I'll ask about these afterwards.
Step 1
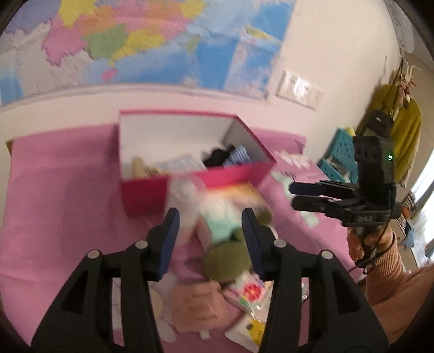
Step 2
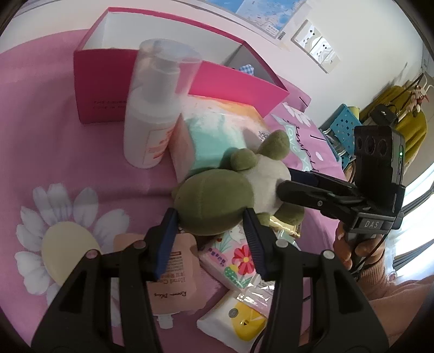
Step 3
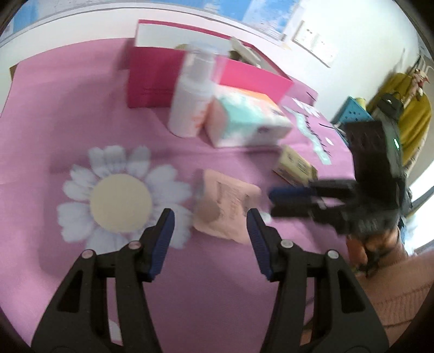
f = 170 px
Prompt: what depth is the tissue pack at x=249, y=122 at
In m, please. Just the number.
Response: 0.188

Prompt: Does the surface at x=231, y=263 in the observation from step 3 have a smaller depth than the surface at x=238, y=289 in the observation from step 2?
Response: no

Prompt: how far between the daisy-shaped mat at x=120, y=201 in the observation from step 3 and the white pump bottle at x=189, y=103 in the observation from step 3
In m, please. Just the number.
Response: 0.120

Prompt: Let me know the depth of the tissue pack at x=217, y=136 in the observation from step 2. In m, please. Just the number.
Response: 0.144

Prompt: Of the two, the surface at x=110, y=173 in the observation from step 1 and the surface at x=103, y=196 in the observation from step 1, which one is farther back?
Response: surface at x=110, y=173 in the observation from step 1

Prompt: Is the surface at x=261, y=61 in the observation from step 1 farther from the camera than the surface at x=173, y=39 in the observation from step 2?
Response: yes

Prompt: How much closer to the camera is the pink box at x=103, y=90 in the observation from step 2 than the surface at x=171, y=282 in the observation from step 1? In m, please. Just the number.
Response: 0.070

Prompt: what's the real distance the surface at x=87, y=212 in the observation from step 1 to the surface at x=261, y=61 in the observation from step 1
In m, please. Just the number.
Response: 0.505

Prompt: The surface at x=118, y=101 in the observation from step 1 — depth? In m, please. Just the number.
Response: 0.300

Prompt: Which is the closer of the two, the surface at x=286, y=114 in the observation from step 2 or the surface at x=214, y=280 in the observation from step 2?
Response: surface at x=214, y=280 in the observation from step 2

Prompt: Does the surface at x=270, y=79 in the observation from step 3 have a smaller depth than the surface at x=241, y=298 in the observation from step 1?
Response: no

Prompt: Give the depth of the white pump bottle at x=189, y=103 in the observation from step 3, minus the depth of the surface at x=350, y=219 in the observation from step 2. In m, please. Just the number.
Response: 0.069

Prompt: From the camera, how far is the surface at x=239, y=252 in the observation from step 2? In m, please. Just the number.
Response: 0.131

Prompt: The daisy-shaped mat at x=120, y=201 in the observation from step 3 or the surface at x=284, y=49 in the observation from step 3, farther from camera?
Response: surface at x=284, y=49 in the observation from step 3

